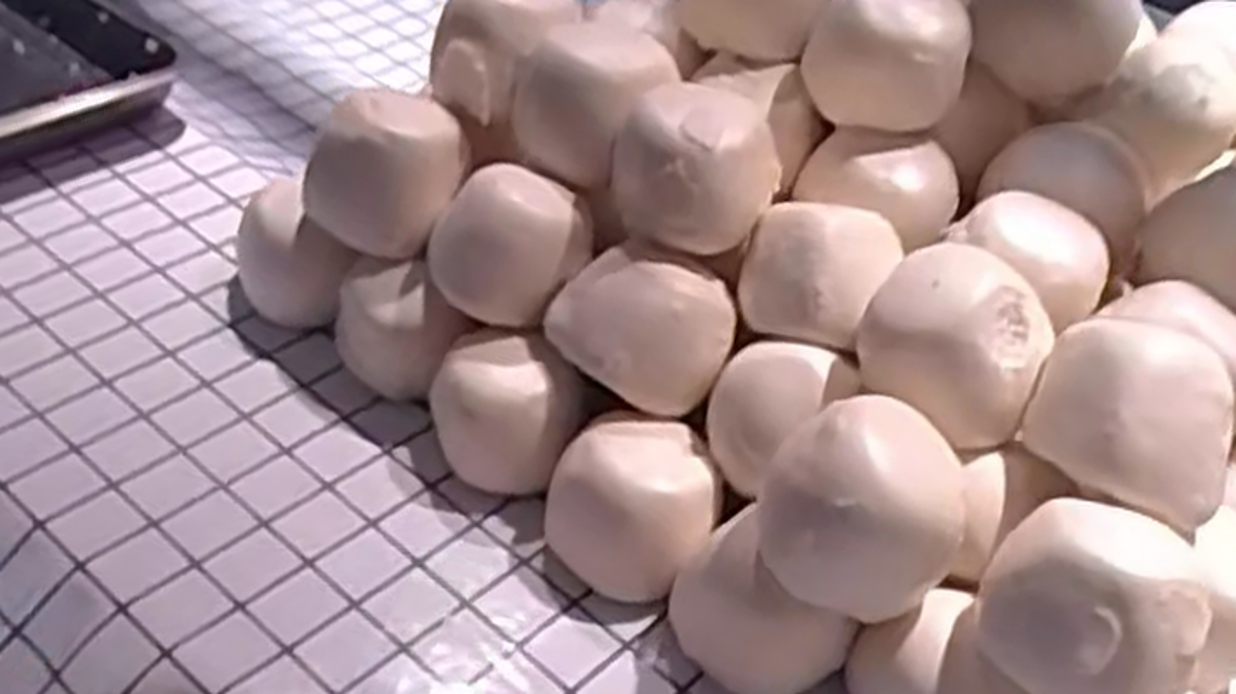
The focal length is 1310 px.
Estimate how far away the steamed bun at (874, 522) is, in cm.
59.1
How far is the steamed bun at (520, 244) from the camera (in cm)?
71.3
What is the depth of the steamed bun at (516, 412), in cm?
70.1
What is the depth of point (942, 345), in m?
0.597
